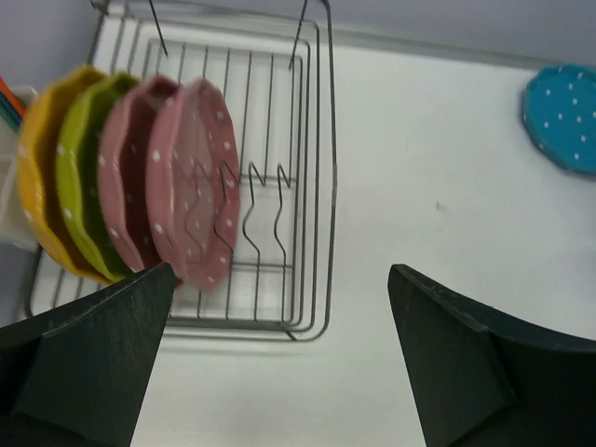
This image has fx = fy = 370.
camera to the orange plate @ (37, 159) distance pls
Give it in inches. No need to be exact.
approx. 10 inches
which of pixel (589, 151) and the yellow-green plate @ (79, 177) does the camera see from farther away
pixel (589, 151)
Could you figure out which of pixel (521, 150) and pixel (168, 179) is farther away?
pixel (521, 150)
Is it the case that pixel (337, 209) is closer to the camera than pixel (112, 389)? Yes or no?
no
